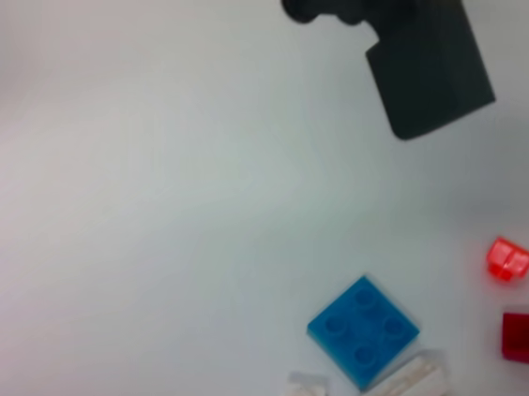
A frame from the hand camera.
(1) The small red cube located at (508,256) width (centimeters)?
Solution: 1.7 centimeters
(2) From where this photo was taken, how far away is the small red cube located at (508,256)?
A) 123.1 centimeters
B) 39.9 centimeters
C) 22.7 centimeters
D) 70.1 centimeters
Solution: C)
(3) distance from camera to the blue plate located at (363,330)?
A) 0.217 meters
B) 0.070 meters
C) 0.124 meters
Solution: A)
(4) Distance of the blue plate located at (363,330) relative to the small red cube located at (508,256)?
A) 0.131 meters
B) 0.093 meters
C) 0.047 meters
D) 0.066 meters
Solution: D)
